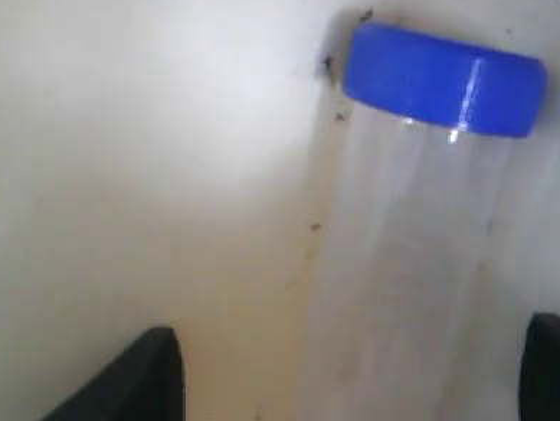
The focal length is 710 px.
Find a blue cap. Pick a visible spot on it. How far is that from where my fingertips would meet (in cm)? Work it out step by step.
Where the fingertips would meet: at (360, 382), depth ≈ 12.0 cm
Blue cap: at (432, 80), depth ≈ 11.1 cm
Ahead = object depth - fingertip depth = 11.1 - 12.0 = -0.9 cm
Right of the fingertips ≈ 1.1 cm
Down from the fingertips ≈ -5.0 cm
Distance = √(ahead² + right² + down²) = √((-0.9)² + 1.1² + (-5.0)²) = 5.2 cm
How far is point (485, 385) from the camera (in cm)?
13.0
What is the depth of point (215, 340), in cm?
12.9
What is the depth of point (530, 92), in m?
0.116
